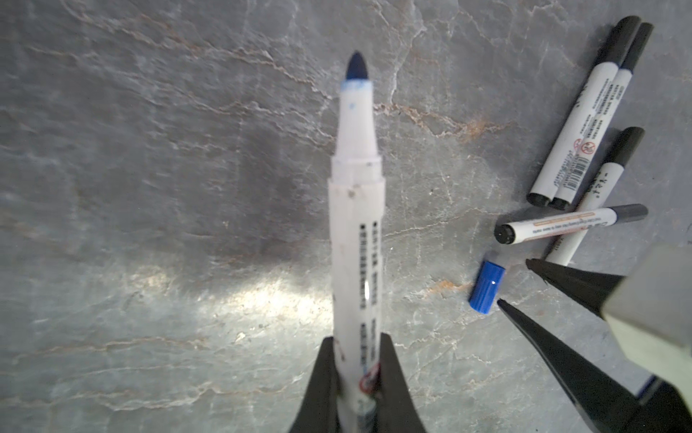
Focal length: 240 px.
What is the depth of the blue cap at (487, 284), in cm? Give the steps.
Physical span ≈ 3.5 cm
Endpoints: (477, 311), (495, 264)
Span in the image = √((495 - 477)² + (311 - 264)²) = 50 px
Distance = focal length · physical span / span in the image = 240 · 3.5 / 50 = 16.8 cm
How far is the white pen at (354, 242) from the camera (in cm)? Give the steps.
Physical span ≈ 1.2 cm
Endpoints: (331, 242), (381, 242)
Span in the image = 381 - 331 = 50 px
Distance = focal length · physical span / span in the image = 240 · 1.2 / 50 = 5.8 cm
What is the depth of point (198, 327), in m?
0.115
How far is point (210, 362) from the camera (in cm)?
12.1
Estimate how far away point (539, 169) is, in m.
0.183
